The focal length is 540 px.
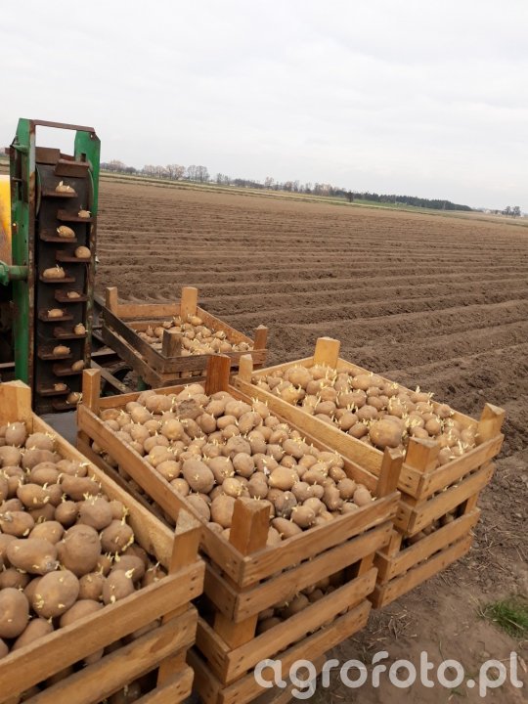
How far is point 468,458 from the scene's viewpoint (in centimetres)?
343

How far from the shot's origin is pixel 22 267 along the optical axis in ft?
13.9

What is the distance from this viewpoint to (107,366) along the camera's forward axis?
5.92 meters

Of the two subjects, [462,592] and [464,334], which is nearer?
[462,592]

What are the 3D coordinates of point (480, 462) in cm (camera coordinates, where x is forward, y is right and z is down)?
(359, 145, 74)

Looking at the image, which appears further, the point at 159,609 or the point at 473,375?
the point at 473,375

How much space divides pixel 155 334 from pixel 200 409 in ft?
7.23

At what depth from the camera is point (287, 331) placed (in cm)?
962

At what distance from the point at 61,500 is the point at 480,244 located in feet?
100

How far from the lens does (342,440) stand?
3.56 meters

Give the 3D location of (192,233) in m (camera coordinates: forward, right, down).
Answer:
(19.80, -2.65, -4.38)

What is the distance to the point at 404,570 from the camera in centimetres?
333

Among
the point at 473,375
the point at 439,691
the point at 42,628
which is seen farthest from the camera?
the point at 473,375

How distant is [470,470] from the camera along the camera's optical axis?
3.54m

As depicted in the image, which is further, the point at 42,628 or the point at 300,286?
the point at 300,286

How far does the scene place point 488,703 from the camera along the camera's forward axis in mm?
3346

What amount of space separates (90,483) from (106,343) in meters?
3.10

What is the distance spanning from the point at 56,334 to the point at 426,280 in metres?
13.8

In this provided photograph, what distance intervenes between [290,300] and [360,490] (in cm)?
915

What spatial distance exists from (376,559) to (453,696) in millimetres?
1065

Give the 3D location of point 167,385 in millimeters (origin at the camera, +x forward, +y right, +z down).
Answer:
(4734, -849, 297)

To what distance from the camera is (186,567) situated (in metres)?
2.12

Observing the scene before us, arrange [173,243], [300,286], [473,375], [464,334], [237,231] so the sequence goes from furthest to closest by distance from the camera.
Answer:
[237,231]
[173,243]
[300,286]
[464,334]
[473,375]
